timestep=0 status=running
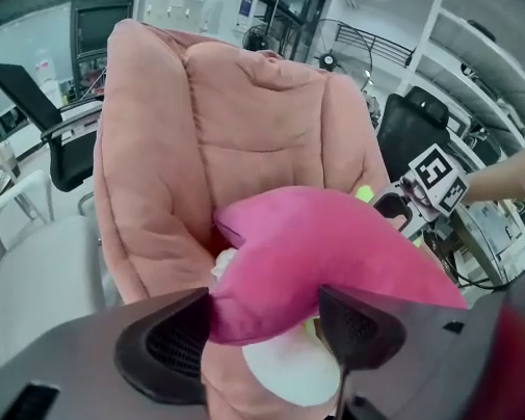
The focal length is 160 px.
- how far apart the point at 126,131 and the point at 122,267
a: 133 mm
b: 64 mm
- a
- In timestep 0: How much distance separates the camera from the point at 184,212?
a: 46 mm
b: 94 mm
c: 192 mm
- c
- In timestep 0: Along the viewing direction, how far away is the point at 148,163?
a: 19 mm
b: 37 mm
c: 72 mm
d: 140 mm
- d
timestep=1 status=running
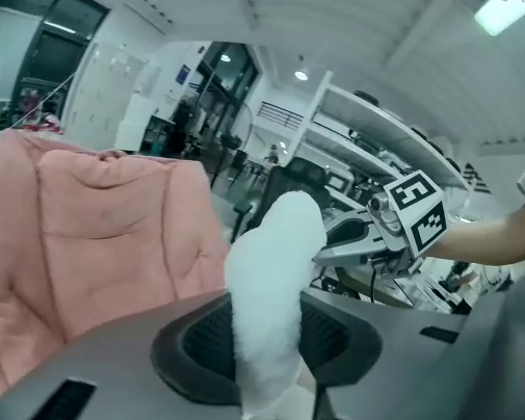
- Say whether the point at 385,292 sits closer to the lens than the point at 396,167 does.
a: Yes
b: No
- a
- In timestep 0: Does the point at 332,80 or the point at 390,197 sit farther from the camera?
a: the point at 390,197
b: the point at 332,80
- b
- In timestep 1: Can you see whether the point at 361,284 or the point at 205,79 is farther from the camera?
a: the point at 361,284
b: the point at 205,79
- b
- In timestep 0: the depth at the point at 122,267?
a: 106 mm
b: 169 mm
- a
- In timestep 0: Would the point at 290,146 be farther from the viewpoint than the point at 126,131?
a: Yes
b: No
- a
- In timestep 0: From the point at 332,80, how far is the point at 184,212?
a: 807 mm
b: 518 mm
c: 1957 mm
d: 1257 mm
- b
